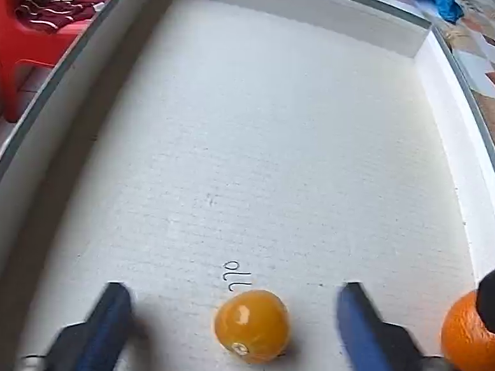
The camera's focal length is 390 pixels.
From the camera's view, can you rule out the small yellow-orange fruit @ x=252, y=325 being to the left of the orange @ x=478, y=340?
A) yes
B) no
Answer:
B
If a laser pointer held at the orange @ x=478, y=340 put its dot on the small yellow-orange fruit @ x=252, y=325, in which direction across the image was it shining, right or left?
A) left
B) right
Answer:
A
